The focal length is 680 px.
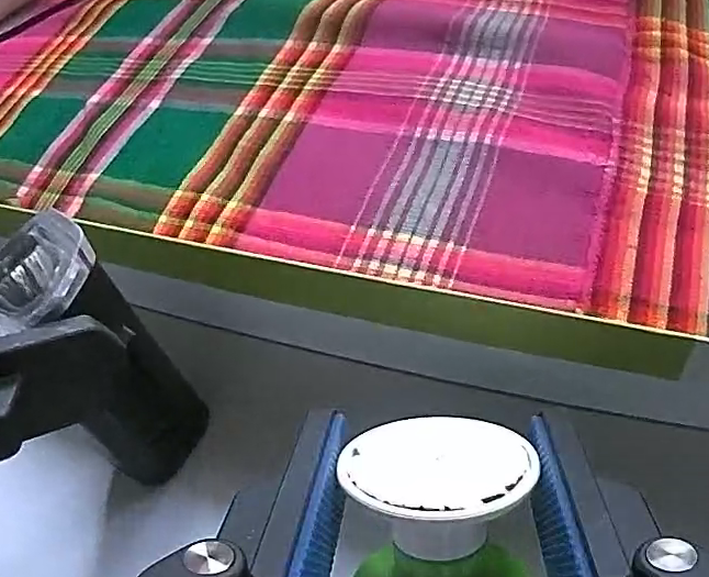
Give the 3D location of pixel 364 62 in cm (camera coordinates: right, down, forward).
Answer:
(0.3, -8.1, 23.3)

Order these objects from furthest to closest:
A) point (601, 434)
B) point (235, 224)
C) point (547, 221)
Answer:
point (235, 224)
point (547, 221)
point (601, 434)

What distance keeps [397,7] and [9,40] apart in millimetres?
218

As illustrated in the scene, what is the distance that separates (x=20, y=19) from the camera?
1.077 ft

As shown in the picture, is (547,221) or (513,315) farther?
(547,221)

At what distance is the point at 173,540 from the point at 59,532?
3.3 centimetres

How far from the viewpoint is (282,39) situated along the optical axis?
0.829 ft

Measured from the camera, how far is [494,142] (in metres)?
0.198

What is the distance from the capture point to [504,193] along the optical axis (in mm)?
185

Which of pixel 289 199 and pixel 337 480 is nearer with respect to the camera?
pixel 337 480

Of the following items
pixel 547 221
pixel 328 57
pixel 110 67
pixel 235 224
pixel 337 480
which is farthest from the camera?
pixel 110 67

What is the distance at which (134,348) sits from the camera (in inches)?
5.07

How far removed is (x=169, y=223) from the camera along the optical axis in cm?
20.3

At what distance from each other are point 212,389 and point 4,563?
0.075m

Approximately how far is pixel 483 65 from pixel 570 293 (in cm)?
9.9

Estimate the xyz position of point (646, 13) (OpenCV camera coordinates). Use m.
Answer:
(0.110, -0.105, 0.226)

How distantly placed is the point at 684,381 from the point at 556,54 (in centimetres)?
14.1

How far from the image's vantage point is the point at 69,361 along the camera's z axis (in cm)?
10.6

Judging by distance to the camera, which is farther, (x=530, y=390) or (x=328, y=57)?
(x=328, y=57)

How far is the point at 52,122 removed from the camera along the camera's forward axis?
0.256 meters

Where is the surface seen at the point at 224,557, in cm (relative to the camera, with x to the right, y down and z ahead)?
(-1.8, 3.5, 8.2)

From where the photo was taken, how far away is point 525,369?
0.452 ft

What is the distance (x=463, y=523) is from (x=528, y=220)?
0.337ft
